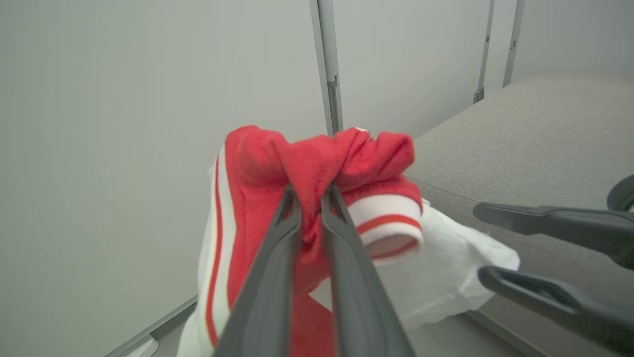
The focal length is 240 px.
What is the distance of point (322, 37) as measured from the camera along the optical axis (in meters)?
0.661

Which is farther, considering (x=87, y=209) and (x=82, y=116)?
(x=87, y=209)

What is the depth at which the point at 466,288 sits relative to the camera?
0.119 meters

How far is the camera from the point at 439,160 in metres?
0.498

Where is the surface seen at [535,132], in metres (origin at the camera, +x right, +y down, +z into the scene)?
(0.465, -0.079, 0.496)

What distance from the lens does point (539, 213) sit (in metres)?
0.116

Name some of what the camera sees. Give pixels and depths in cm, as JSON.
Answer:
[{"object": "grey seat", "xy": [519, 139], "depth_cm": 48.6}, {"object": "bunched red-and-white garment", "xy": [317, 169], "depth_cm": 9.2}]

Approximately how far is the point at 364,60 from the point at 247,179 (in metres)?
0.773

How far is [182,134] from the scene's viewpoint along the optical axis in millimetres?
506

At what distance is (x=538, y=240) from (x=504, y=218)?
0.314 meters

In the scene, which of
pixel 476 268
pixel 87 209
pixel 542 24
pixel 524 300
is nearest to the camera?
pixel 524 300

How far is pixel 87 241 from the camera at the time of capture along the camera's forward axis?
0.451 metres

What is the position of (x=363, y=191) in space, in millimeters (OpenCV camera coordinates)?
(19, 9, 99)

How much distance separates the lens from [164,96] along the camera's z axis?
1.527 ft

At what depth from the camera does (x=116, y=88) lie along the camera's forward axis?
1.362ft

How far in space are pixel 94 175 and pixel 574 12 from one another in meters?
1.732

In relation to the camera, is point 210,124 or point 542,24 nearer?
point 210,124

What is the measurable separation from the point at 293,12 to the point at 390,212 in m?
0.634
